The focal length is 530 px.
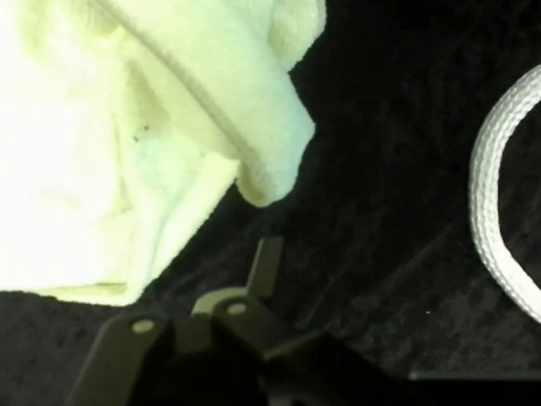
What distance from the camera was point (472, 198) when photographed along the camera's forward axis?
0.25 meters

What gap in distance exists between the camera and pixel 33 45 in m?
0.18

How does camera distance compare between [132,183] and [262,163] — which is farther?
[132,183]

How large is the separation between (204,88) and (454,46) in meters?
0.13

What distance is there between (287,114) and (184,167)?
0.194 ft

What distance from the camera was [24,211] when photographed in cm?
20.8

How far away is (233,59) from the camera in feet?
0.56

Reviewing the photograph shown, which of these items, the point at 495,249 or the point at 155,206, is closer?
the point at 155,206

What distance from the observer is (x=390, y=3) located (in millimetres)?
230

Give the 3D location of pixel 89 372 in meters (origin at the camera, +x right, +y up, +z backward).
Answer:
(-0.032, -0.030, -0.099)

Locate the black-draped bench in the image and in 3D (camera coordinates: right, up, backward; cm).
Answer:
[383,52], at (5.2, 6.9, -23.5)

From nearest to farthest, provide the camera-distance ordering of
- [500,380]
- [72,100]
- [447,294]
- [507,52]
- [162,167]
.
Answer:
[500,380]
[72,100]
[162,167]
[507,52]
[447,294]

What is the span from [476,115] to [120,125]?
16.2cm

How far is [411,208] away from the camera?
0.25m

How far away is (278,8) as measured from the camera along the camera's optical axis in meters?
0.20

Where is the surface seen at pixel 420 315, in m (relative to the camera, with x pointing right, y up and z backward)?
(0.078, -0.058, -0.269)

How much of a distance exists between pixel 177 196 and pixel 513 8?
177 millimetres

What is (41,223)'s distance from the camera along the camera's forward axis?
0.21m
